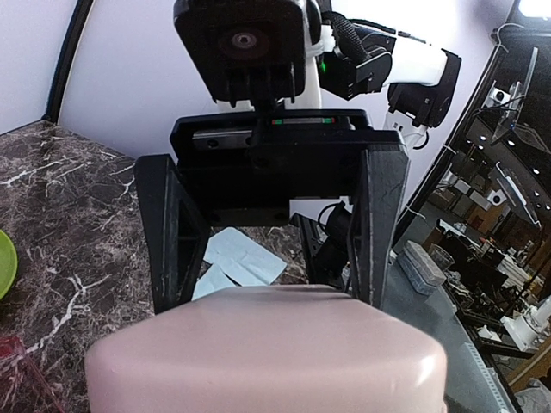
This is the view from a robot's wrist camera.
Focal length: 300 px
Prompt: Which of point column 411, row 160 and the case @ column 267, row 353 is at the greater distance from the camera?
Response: point column 411, row 160

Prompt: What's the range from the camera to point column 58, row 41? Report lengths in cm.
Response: 52.0

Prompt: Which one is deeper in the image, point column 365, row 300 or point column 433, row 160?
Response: point column 433, row 160

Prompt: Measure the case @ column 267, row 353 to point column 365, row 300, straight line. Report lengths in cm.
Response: 7.4

